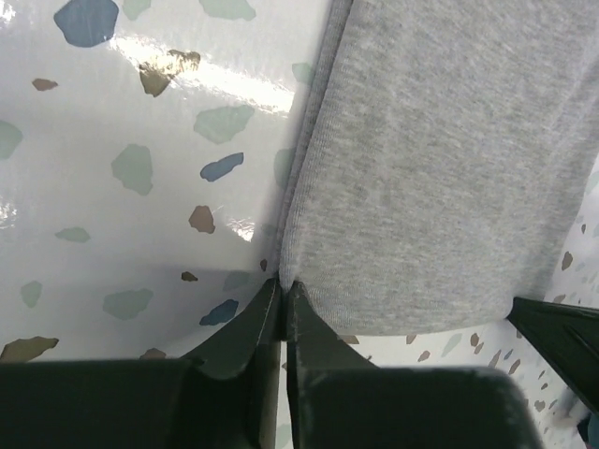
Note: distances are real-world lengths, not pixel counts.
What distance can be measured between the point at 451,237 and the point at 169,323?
0.450 ft

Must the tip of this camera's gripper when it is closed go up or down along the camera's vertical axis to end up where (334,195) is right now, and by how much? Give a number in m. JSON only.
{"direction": "up", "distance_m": 0.037}

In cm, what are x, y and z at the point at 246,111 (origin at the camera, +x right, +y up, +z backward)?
(-2.0, 3.9, -12.3)

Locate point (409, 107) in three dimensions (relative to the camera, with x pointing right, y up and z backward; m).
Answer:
(0.042, 0.049, -0.147)

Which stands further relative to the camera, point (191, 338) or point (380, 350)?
point (380, 350)

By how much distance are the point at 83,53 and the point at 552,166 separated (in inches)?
9.19

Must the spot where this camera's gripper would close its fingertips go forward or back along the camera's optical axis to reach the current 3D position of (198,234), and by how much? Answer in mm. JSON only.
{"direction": "back", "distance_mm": 20}

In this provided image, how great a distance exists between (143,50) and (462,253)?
171 millimetres

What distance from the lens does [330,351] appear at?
0.078m

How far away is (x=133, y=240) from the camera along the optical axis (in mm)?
118

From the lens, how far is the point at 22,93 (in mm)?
93

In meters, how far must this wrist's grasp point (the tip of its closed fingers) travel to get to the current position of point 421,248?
0.071

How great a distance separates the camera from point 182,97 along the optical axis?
11.2cm

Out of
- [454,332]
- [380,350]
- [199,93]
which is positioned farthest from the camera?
[454,332]

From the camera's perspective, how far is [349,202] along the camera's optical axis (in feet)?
0.484

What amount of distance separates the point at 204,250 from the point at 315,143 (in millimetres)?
56

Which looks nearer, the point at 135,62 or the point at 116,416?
the point at 116,416

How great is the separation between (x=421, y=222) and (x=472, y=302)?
0.256ft

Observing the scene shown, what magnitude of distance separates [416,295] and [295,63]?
0.123 meters

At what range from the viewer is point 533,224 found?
0.223 meters

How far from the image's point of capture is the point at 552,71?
0.181 meters

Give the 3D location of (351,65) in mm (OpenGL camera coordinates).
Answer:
(16, 58, -129)

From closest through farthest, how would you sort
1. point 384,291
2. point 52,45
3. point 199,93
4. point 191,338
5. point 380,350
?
point 52,45 < point 199,93 < point 191,338 < point 384,291 < point 380,350

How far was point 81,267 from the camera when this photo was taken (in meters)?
0.112

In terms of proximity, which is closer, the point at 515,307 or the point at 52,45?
the point at 52,45

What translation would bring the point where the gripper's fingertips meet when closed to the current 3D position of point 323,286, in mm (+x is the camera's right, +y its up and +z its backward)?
(16, -1, -6)

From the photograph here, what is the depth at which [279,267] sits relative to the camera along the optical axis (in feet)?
0.477
